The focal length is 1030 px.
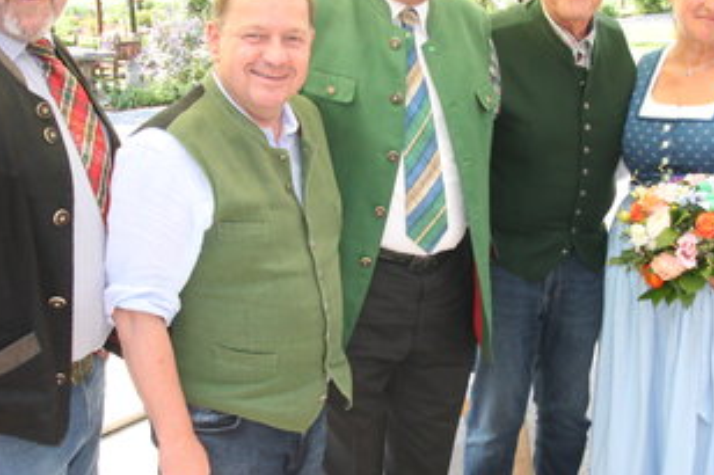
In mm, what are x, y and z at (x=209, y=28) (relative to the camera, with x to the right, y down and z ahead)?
(-322, -459, 2308)

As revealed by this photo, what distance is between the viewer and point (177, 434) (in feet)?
7.17

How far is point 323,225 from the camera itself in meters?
2.37

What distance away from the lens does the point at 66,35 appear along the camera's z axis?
25.4 meters

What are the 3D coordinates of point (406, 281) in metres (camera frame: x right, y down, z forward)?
(0.14, 0.12, 2.78)

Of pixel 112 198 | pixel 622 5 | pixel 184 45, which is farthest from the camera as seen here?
pixel 622 5

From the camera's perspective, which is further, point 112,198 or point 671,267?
point 671,267

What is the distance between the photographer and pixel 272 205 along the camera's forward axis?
2246mm

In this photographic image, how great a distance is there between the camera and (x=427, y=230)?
109 inches

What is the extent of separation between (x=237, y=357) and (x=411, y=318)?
2.25 ft

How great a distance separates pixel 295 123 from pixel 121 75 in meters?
17.4

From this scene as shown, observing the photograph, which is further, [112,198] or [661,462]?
[661,462]

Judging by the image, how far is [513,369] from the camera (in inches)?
128

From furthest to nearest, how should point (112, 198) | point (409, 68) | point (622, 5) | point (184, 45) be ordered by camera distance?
1. point (622, 5)
2. point (184, 45)
3. point (409, 68)
4. point (112, 198)

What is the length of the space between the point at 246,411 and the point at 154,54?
56.5ft

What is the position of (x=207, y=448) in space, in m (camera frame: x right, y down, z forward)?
(-0.33, 0.47, 2.32)

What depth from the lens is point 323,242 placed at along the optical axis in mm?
2359

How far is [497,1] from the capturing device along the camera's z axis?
23.0 metres

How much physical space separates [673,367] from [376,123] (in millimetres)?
1212

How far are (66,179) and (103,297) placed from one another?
274 mm

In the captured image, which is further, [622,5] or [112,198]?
[622,5]

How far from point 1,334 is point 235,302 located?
46cm

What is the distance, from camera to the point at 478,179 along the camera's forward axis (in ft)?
9.26
